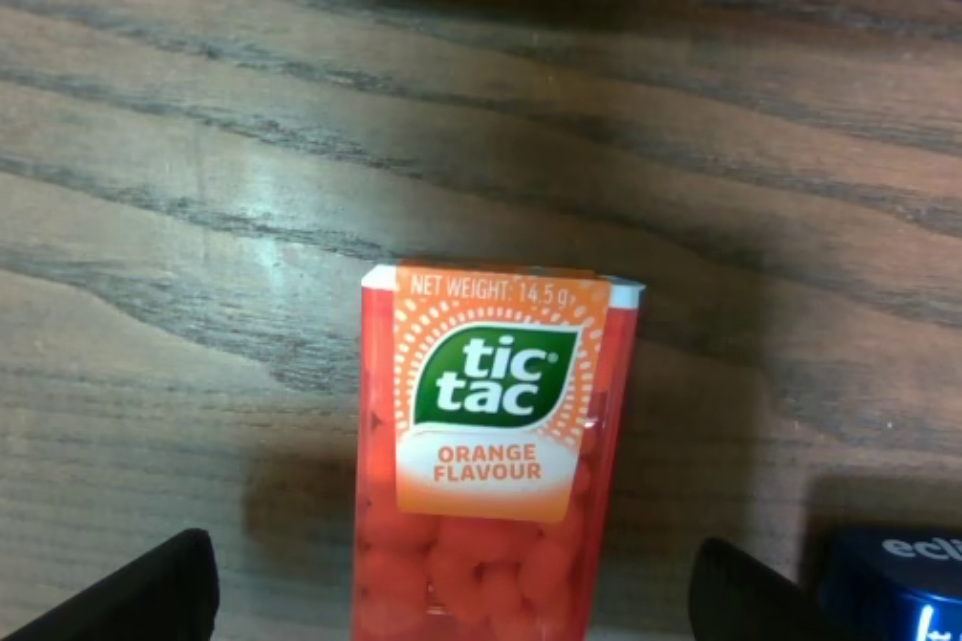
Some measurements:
Where is the orange plastic mint box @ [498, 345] relative to my fingertips, in my own frame?
right by 7 millimeters; up by 38 millimeters; forward by 5 millimeters
